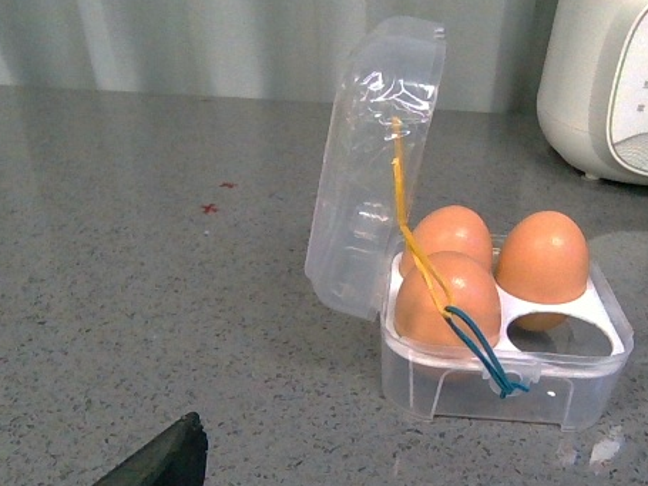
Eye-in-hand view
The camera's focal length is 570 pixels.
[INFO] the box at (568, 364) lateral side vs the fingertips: Right.
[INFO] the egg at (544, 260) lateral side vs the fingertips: Right.
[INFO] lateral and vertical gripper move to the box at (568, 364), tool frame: Right by 5.9 centimeters, then down by 5.2 centimeters.
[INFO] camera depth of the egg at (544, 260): 25.1 centimeters.
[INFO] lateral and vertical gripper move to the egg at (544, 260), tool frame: Right by 6.1 centimeters, then down by 3.5 centimeters.
